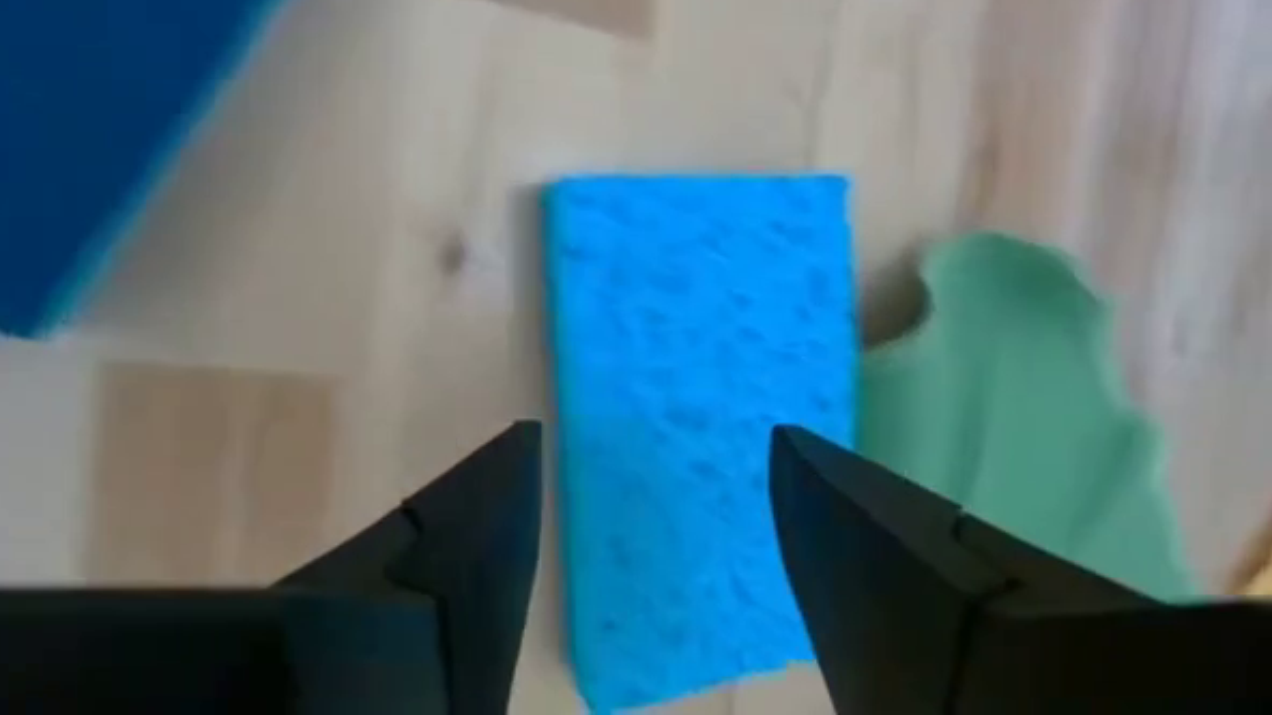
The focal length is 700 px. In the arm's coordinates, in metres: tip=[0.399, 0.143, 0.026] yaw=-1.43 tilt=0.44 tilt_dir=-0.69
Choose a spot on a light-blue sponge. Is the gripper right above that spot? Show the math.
Light-blue sponge: at (705, 426)
Going straight down, the gripper lands at: (613, 426)
Gap right in the picture ≈ 0.019 m
Gap up in the picture ≈ -0.001 m
Picture right, in the arm's axes = (cos(yaw), sin(yaw)) = (cos(-1.43), sin(-1.43)) = (0.140, -0.990)
Picture up, in the arm's axes = (-sin(yaw), cos(yaw)) = (0.990, 0.140)
Move = gap right × picture right + gap up × picture up = 0.019 × (0.140, -0.990) + (-0.001) × (0.990, 0.140) = (0.002, -0.019) m
New position = tip + move = (0.399, 0.143) + (0.002, -0.019) = (0.401, 0.124) m
Length of the move = √(0.002² + (-0.019)²) = 0.019 m
Lined up (within 0.02 m)? 0.019 < 0.02, so yes
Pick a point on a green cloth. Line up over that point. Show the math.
Green cloth: at (1013, 436)
Going straight down, the gripper lands at: (613, 426)
Gap right in the picture ≈ 0.117 m
Gap up in the picture ≈ -0.013 m
Picture right, in the arm's axes = (cos(yaw), sin(yaw)) = (cos(-1.43), sin(-1.43)) = (0.140, -0.990)
Picture up, in the arm's axes = (-sin(yaw), cos(yaw)) = (0.990, 0.140)
Move = gap right × picture right + gap up × picture up = 0.117 × (0.140, -0.990) + (-0.013) × (0.990, 0.140) = (0.004, -0.118) m
New position = tip + move = (0.399, 0.143) + (0.004, -0.118) = (0.403, 0.025) m
Length of the move = √(0.004² + (-0.118)²) = 0.118 m
Lined up before moving (within 0.02 m)? 0.118 ≥ 0.02, so no
